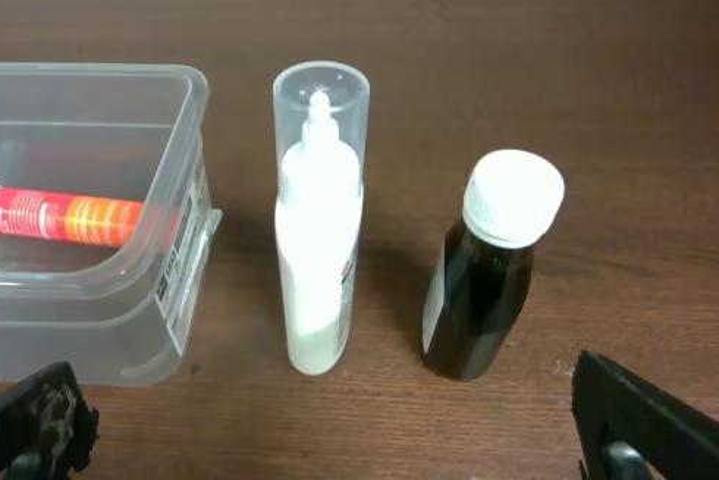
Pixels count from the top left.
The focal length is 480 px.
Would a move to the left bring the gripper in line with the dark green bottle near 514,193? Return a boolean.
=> False
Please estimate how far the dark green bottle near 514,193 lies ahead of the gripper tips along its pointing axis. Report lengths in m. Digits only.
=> 0.072
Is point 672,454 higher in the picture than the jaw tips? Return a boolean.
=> False
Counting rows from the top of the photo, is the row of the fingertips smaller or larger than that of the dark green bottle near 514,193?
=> Larger
